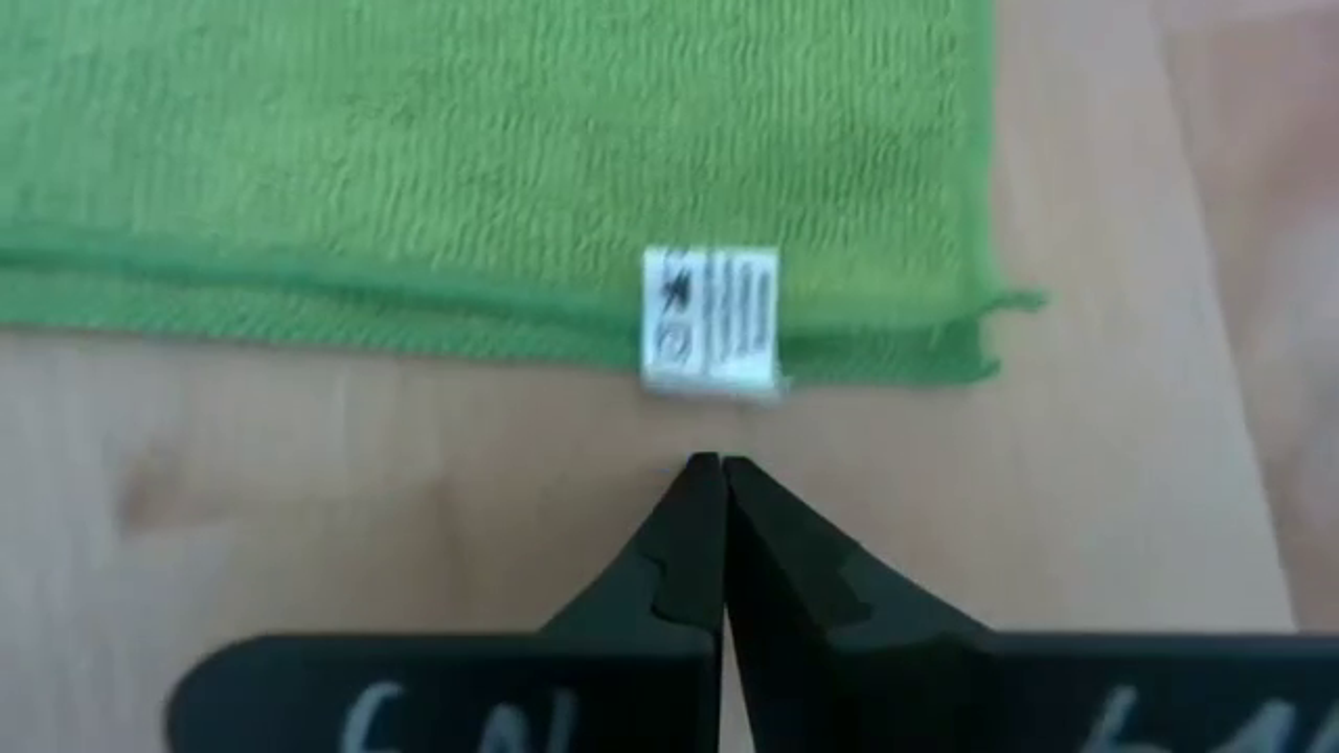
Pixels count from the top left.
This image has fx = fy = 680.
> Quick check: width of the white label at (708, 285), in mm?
19mm.
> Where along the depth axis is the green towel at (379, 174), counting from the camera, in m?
0.096m.
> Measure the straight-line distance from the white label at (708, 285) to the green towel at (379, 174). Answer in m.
0.049m.
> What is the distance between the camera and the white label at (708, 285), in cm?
9.6cm.
